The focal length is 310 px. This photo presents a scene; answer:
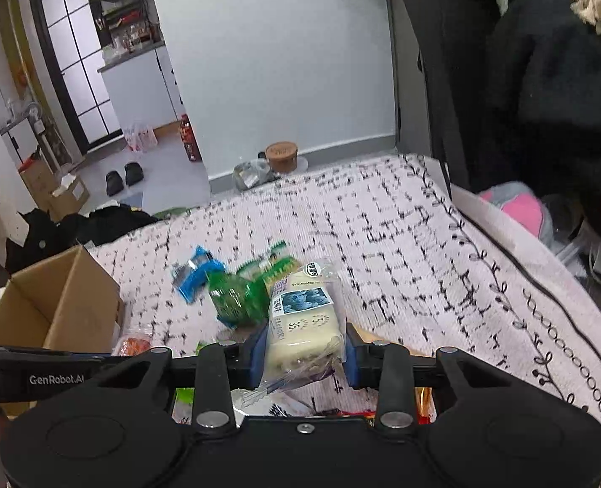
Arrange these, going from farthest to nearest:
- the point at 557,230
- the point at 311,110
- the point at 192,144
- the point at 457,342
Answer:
the point at 192,144, the point at 311,110, the point at 557,230, the point at 457,342

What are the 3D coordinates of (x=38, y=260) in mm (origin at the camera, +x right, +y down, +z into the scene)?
(-1247, 67, 1100)

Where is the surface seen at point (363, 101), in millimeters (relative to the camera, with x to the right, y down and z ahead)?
(283, -653, 1307)

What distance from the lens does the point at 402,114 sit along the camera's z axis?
1.301 metres

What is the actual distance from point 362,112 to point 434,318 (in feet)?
4.275

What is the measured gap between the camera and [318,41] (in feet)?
3.629

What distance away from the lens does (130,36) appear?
182.7 cm

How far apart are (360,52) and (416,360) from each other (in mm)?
1390

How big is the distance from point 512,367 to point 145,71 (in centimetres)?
262.3

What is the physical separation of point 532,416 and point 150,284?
15.45 inches

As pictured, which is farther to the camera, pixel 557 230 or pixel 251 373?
pixel 557 230

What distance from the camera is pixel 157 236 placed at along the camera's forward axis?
42.0 cm

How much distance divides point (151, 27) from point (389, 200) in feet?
8.842

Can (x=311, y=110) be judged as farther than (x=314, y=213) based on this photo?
Yes

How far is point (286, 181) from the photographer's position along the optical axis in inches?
17.96

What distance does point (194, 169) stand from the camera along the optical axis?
1.653m

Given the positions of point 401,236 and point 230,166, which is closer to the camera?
point 401,236

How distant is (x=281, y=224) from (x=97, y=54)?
304.3 centimetres

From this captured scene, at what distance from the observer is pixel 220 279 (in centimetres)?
24.9

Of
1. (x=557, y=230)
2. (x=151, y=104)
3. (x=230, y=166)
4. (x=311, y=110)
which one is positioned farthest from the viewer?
(x=151, y=104)

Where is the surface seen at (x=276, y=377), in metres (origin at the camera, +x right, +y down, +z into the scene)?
(-0.010, 0.055, 0.121)

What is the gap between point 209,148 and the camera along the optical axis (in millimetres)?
1339

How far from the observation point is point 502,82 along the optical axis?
0.828ft
